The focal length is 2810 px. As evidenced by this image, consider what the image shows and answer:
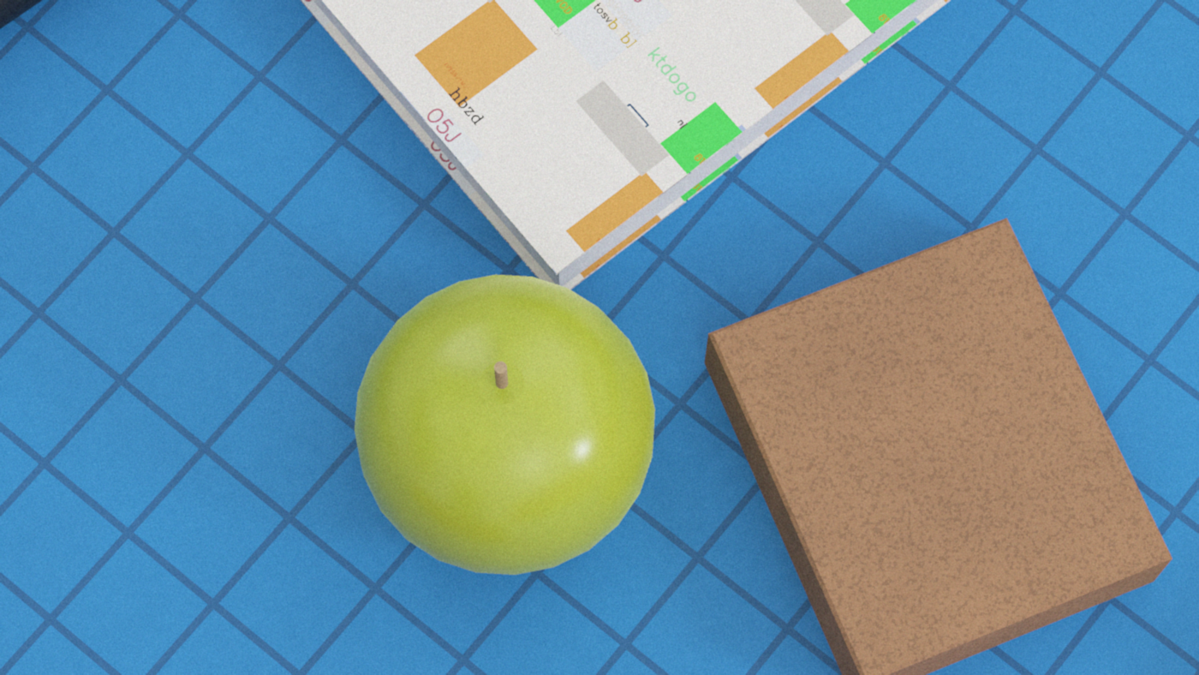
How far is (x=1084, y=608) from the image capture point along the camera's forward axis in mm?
603

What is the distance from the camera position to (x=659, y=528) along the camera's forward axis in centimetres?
61.0

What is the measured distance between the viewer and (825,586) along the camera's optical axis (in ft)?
1.92

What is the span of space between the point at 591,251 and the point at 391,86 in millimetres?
61

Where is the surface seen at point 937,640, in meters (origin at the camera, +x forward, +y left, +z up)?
(0.581, -0.070, -0.063)

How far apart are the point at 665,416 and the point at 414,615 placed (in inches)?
2.77

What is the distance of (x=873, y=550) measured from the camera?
587mm

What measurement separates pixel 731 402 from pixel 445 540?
7.5cm

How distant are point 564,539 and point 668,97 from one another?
0.363 feet

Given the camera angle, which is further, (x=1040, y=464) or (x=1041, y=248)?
(x=1041, y=248)

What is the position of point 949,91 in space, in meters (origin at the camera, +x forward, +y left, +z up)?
(0.644, -0.080, 0.056)

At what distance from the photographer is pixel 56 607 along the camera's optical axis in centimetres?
60.4

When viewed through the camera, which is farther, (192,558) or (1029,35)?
(1029,35)

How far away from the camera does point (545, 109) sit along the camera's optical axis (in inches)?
24.51

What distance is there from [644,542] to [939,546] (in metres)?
0.07

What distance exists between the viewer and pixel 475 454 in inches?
21.98

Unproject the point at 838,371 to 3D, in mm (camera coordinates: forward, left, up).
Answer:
(599, -51, -7)

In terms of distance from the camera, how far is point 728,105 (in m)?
0.62

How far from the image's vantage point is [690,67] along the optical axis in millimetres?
626
